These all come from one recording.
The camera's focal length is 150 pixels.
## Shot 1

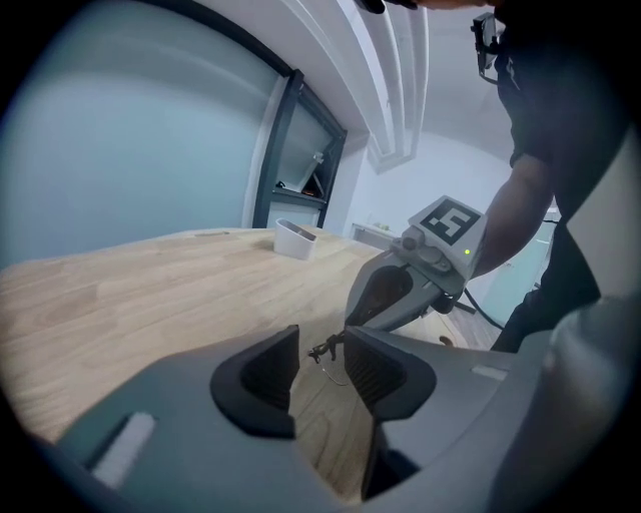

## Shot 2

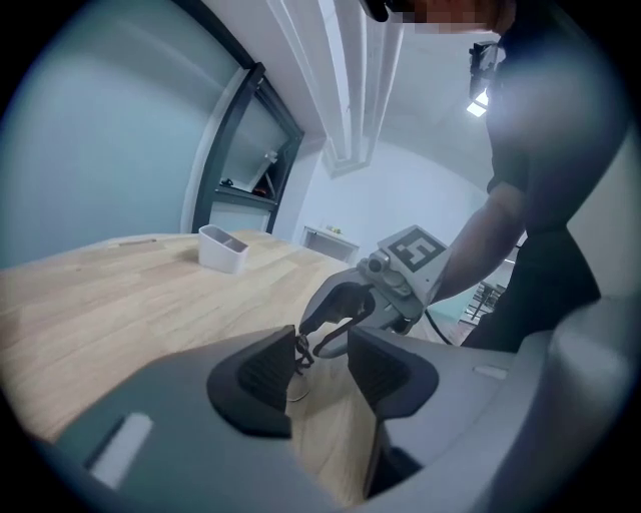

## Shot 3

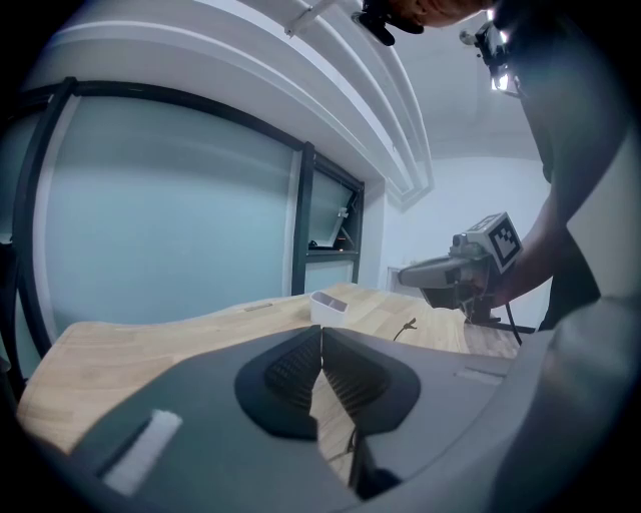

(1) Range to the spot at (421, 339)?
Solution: 39.4 cm
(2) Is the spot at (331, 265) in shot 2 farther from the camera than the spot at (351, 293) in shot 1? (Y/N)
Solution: Y
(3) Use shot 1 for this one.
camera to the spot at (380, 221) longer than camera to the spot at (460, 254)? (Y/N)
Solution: Y
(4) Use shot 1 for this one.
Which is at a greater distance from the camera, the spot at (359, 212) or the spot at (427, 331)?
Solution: the spot at (359, 212)
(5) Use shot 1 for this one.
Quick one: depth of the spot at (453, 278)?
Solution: 12.9 cm
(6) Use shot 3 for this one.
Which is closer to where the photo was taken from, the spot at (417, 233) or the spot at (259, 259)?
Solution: the spot at (259, 259)
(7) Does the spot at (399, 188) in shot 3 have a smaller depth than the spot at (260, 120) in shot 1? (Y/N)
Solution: N
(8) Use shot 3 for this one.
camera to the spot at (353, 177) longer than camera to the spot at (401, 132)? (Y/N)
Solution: Y
